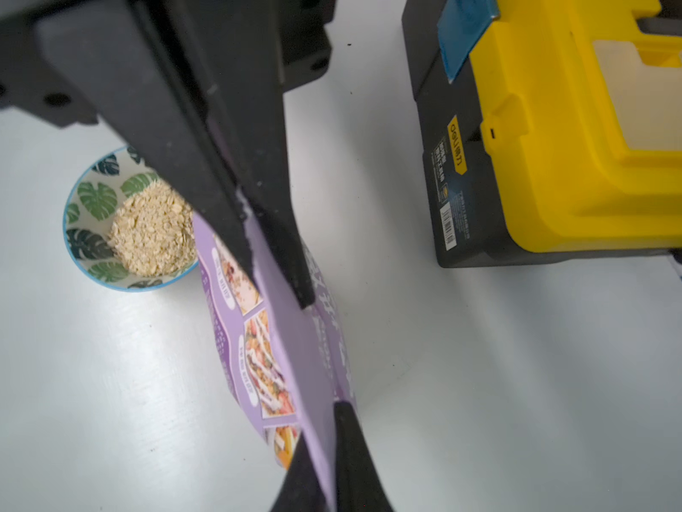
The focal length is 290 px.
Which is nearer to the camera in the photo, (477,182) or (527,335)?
(477,182)

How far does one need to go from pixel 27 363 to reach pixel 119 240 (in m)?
0.124

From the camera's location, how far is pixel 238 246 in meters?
0.077

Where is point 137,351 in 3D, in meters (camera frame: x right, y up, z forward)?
(-0.185, -0.081, 0.254)

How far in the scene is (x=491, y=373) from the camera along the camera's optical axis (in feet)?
0.988

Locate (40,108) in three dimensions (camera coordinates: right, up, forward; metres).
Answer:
(-0.080, 0.037, 0.072)

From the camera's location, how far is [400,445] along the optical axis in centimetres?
27.2

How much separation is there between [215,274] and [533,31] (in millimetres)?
232

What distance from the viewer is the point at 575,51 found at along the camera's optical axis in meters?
0.166

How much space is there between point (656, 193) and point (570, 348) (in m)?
0.228

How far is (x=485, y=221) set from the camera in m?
0.217

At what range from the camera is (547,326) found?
32.3 centimetres

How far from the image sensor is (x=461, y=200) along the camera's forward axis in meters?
0.263

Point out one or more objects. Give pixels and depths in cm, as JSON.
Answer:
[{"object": "yellow-and-black toolbox", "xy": [591, 132], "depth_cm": 15.4}, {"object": "bowl", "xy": [79, 248], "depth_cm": 21.9}, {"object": "pouch", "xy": [281, 354], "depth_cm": 7.0}]

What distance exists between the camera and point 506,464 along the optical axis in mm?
283

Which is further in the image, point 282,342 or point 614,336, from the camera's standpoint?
point 614,336

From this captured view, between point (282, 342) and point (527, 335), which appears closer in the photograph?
point (282, 342)

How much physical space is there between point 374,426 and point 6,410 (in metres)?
0.314
